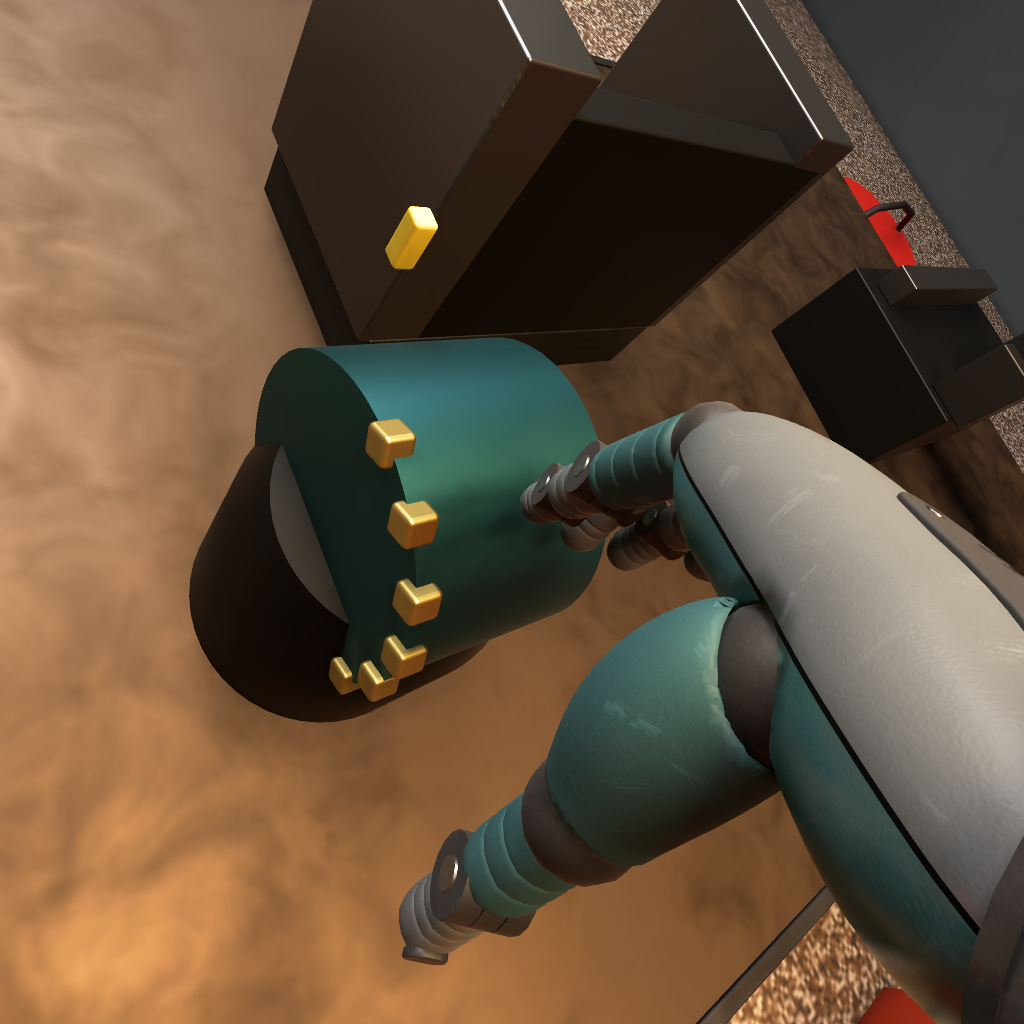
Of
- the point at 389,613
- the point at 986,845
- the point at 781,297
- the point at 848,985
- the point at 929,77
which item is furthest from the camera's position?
the point at 929,77

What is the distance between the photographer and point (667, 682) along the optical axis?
0.097 metres

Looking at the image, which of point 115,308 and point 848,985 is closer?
point 115,308

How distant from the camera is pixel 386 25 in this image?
0.338 metres

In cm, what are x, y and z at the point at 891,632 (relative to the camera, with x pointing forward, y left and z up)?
(7.9, -4.3, -1.4)

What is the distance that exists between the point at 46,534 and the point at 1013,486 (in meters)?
1.134

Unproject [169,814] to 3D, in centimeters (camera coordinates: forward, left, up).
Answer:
(31.8, 15.4, -13.6)

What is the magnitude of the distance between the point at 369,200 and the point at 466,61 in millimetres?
100

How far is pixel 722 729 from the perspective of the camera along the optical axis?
93 millimetres

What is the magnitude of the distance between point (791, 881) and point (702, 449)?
48.2 centimetres

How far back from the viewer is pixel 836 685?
3.14 inches

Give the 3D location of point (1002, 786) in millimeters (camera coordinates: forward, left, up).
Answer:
(65, -45, -25)

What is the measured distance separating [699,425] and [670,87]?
0.454 m

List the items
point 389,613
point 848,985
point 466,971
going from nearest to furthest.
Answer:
point 389,613, point 466,971, point 848,985

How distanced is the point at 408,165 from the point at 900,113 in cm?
329.6

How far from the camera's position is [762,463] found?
0.113 meters

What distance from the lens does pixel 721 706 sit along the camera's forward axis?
9.3 cm

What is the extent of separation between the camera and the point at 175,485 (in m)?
0.379

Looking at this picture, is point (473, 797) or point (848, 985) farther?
point (848, 985)

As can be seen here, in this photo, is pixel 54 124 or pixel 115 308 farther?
pixel 54 124

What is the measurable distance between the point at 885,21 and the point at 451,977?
3.628 meters

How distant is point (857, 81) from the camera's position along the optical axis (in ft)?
9.634

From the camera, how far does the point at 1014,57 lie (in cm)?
253.5
